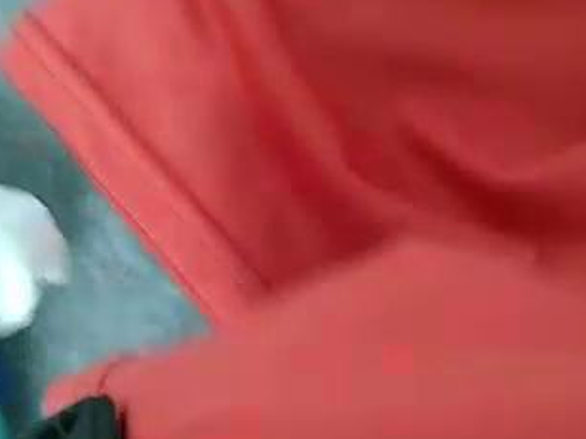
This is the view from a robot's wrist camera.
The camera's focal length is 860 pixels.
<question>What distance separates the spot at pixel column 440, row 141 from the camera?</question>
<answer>9.1 inches.</answer>
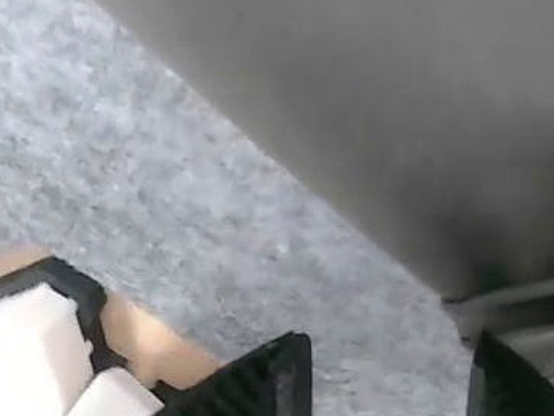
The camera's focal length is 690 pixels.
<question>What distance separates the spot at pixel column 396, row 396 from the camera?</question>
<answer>6.6 inches.</answer>
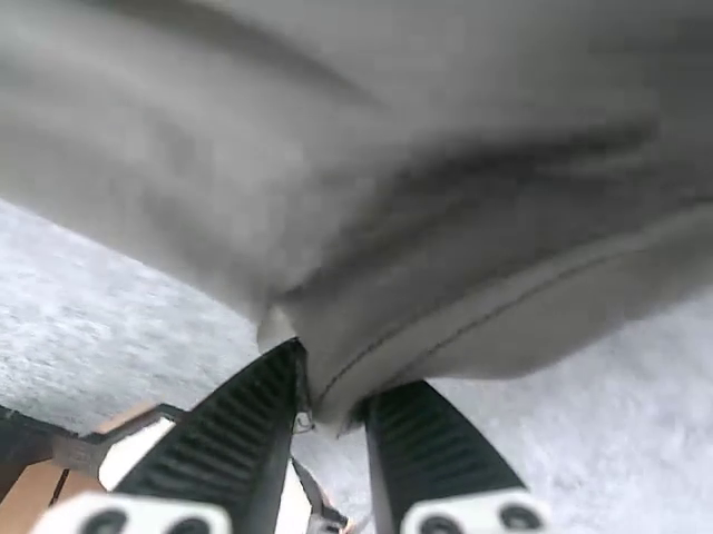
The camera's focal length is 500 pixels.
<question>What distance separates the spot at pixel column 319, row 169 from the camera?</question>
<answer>5.6 inches.</answer>
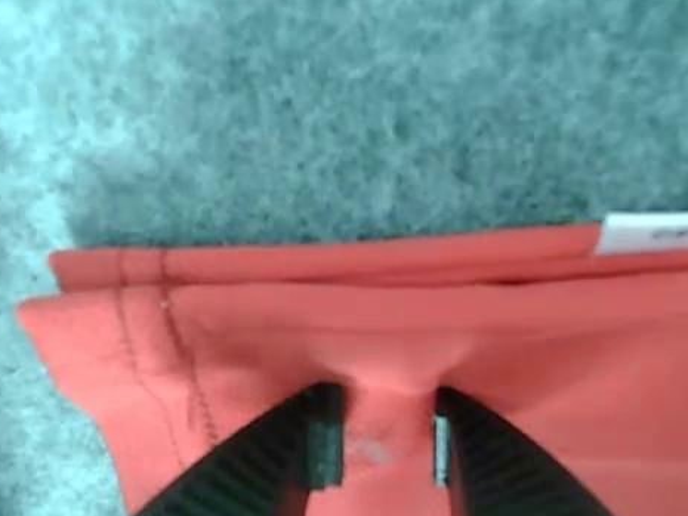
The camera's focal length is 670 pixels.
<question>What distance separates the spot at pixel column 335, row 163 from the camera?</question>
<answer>4.3 inches.</answer>
